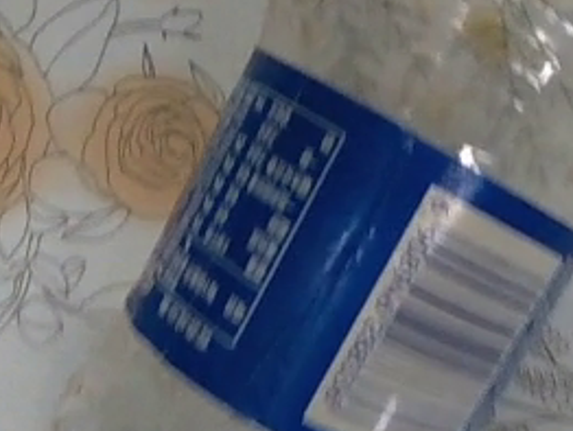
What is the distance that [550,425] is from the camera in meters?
0.16

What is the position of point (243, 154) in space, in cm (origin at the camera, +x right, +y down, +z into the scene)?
(-0.6, -0.8, 12.2)

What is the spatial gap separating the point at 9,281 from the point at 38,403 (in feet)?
0.08

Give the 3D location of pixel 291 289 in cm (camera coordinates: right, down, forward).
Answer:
(0.1, 1.0, 11.5)

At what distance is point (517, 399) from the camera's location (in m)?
0.16

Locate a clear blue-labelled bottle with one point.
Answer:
(423, 246)

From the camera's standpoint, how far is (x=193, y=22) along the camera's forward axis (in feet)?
0.54

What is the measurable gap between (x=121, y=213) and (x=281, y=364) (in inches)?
2.57

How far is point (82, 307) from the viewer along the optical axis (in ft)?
0.56

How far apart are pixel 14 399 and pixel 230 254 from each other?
0.08 metres

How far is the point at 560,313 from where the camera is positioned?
0.16 meters

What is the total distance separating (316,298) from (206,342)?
0.02 metres

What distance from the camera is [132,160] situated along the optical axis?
16.8 centimetres

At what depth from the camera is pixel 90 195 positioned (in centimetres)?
17.0

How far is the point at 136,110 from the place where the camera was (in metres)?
0.17
